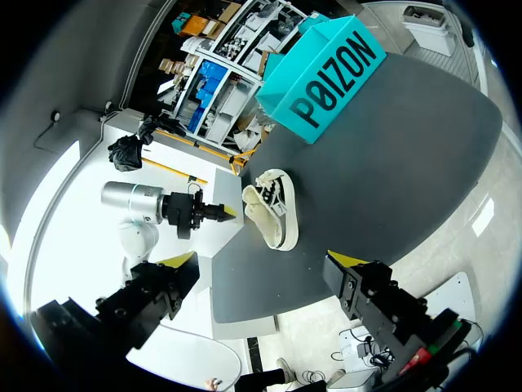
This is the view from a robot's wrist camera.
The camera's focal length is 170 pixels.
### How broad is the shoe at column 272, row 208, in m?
0.132 m

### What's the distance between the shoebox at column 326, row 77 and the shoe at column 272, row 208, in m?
0.362 m

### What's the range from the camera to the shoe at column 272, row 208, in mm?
420 mm

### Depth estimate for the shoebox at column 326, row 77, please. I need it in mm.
329 mm

